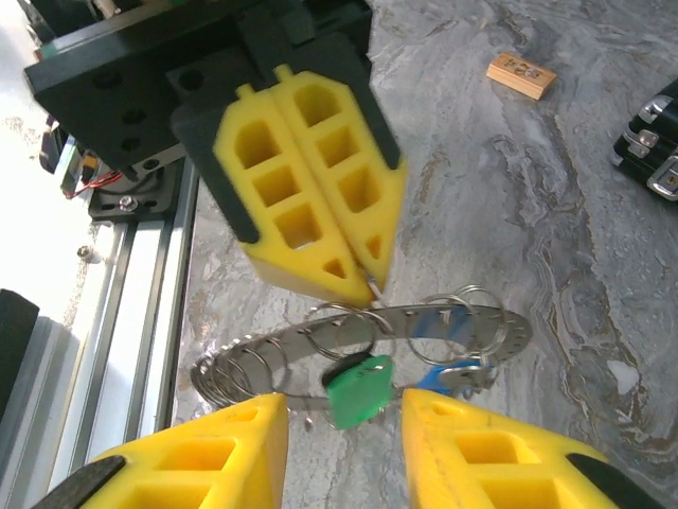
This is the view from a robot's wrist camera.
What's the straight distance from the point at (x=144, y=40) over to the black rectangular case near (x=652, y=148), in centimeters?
Best guess: 35.8 cm.
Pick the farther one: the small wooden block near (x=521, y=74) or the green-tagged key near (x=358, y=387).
The small wooden block lies farther out.
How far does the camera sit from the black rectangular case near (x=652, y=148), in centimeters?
Approximately 31.4 cm.
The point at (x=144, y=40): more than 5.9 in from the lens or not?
No
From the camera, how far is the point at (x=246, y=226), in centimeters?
Estimated at 10.3 cm.
